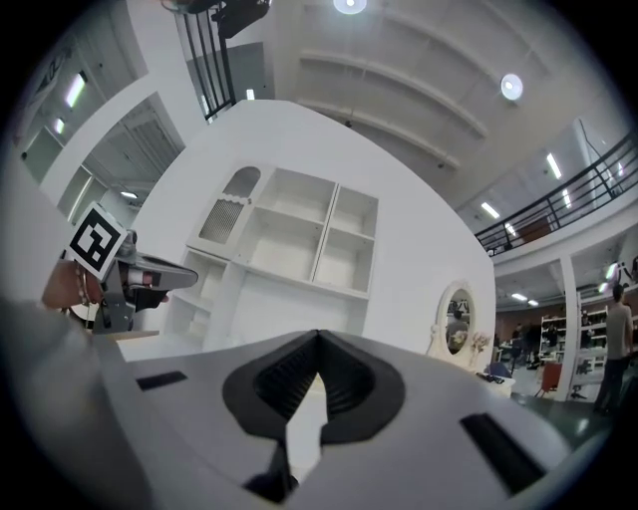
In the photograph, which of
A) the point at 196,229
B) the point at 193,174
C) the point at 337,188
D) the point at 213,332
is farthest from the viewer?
the point at 193,174

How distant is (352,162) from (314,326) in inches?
54.61

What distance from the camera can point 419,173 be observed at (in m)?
3.785

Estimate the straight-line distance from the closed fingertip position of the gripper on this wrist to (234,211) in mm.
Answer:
807

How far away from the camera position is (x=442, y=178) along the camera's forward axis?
12.011 ft

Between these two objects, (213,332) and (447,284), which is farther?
(447,284)

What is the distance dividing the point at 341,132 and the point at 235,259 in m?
1.709

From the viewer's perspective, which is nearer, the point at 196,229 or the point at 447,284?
the point at 196,229

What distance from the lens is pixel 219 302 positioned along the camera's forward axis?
0.602 m

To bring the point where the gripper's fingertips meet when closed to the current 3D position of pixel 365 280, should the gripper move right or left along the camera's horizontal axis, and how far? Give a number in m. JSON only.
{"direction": "right", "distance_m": 0.234}

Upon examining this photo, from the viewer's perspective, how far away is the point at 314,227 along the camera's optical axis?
82.2cm

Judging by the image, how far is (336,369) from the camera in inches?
3.22

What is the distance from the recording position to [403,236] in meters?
1.101

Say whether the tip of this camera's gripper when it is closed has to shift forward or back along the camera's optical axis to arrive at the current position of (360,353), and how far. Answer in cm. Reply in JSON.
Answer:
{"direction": "back", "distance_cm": 3.3}

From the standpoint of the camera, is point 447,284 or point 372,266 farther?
point 447,284

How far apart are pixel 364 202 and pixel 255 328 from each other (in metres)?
1.031

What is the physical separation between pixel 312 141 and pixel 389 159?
837 mm

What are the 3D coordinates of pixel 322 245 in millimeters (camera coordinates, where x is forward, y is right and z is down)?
(730, 2, -53)

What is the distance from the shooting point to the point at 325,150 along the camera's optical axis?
123.6 centimetres

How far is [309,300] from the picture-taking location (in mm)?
880

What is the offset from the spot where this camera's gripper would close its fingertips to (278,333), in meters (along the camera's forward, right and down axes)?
(0.689, -0.244, 0.392)

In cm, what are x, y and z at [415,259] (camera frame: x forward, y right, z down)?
(106.4, 72.9, 2.4)

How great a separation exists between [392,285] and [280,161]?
4.256 ft

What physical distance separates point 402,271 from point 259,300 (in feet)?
3.232

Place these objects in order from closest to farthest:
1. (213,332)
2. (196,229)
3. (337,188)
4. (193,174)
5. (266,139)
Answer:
(213,332) → (196,229) → (337,188) → (193,174) → (266,139)

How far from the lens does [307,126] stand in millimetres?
1342

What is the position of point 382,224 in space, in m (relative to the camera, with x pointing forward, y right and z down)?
(1.094, 0.464, -0.245)
